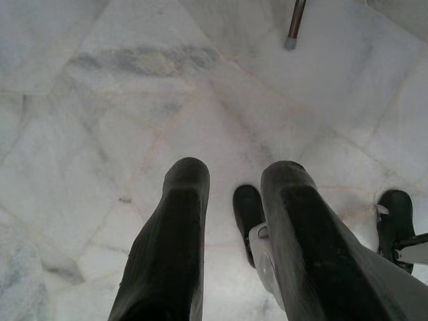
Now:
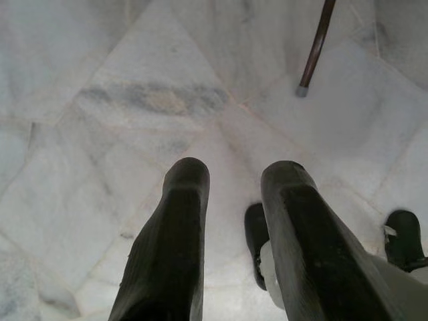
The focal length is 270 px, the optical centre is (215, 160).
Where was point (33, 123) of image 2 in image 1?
[24, 95]
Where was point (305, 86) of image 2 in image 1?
[294, 37]
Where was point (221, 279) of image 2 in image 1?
[221, 236]
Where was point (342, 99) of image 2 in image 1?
[331, 50]
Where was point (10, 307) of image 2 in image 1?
[15, 277]
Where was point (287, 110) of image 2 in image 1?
[277, 64]
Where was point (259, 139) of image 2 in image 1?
[250, 95]
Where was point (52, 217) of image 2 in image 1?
[49, 186]
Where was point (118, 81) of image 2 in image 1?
[107, 47]
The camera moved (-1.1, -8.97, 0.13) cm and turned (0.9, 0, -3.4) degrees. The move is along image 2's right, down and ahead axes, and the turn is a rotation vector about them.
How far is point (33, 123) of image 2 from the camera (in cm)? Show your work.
In image 1: (24, 95)
Lens distortion: small
Without the rotation = (24, 95) rotated by (-0.9, 0, 3.4) degrees = (29, 88)
Parallax in y = 88 - 123 = -35 px
Pixels from centre = 88 - 160 = -72 px
Depth = (focal length · move down - pixels from centre · move ahead) / parallax = (270 · (-8.97) - (-72) · 0.13) / (-35) = (-2421.9 - (-9.36)) / (-35) = -2412.54 / (-35) = 68.9 cm
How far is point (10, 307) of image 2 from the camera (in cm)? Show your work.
In image 1: (15, 277)
Lens distortion: small
Without the rotation = (15, 277) rotated by (-0.9, 0, 3.4) degrees = (7, 270)
Parallax in y = 270 - 307 = -37 px
Pixels from centre = 270 - 160 = 110 px
Depth = (focal length · move down - pixels from centre · move ahead) / parallax = (270 · (-8.97) - 110 · 0.13) / (-37) = (-2421.9 - 14.3) / (-37) = -2436.2 / (-37) = 65.8 cm
